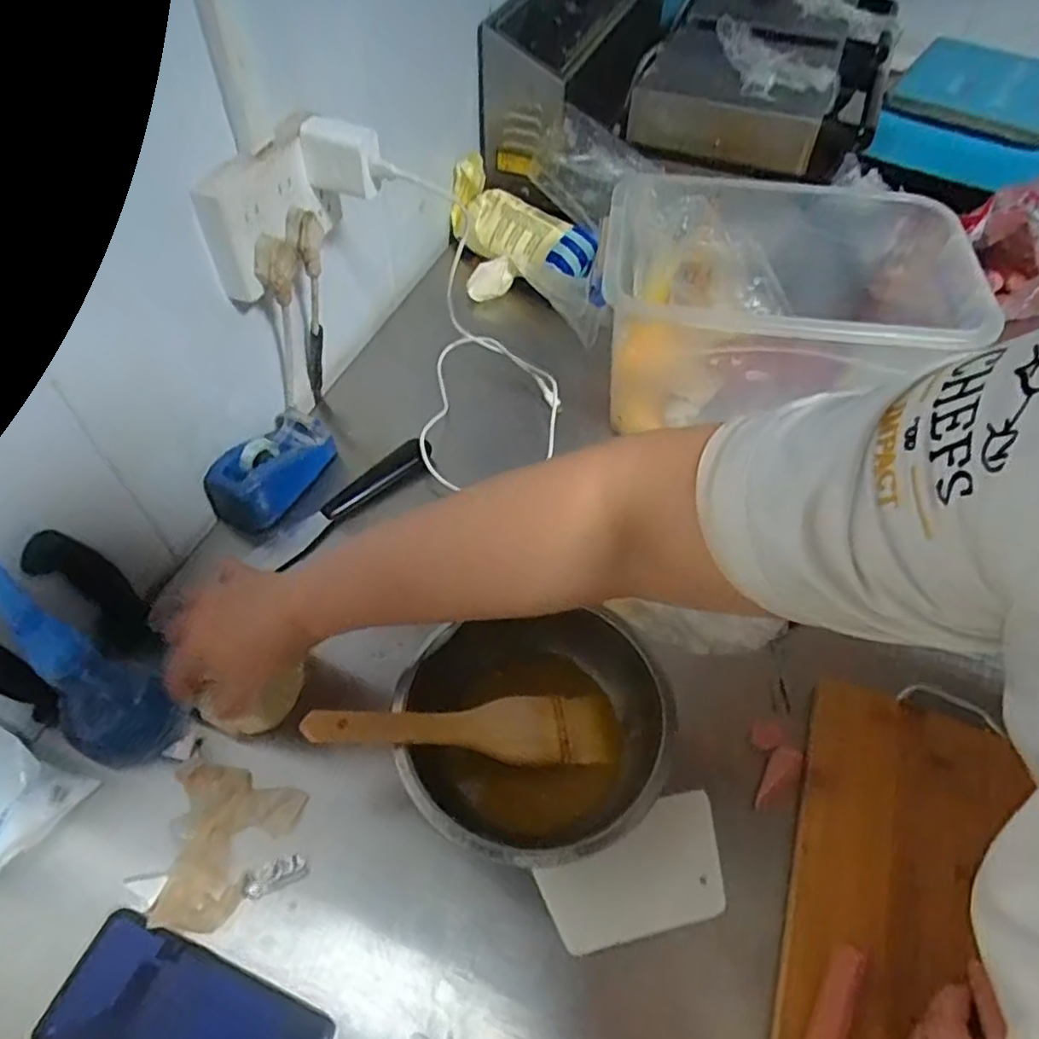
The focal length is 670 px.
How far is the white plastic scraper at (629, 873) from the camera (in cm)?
44.2
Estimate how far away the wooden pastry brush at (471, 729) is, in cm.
44.9
